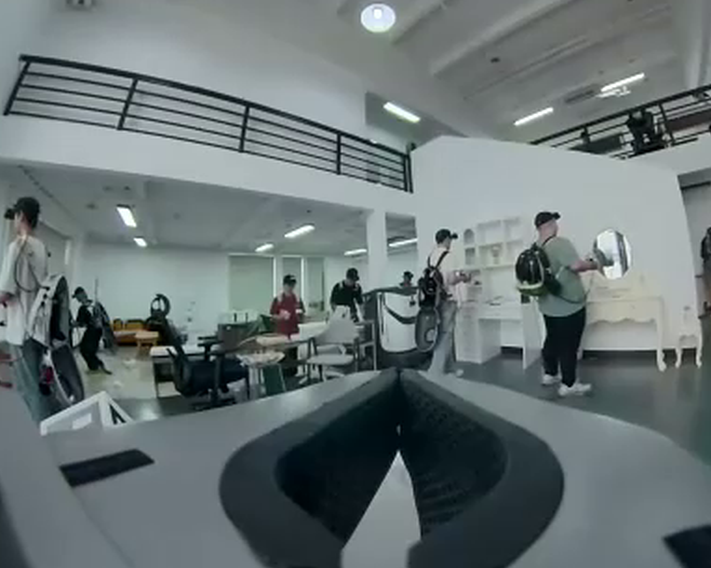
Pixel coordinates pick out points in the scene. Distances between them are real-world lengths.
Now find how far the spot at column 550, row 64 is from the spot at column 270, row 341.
7.467 m.
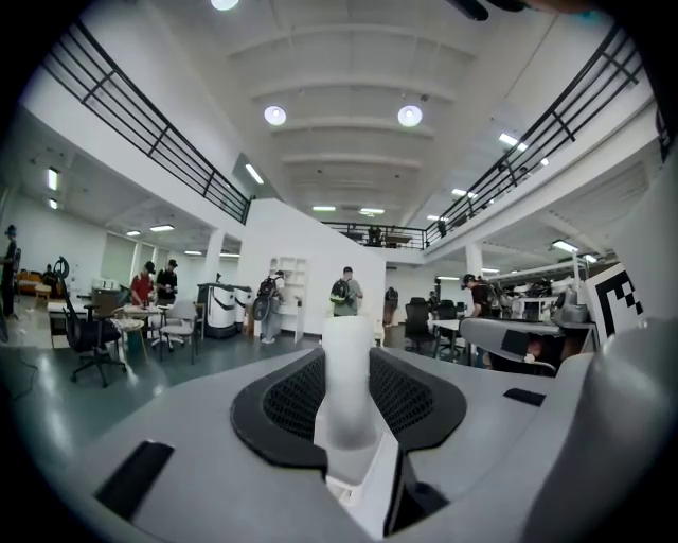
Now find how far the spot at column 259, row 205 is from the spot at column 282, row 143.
2.643 m.
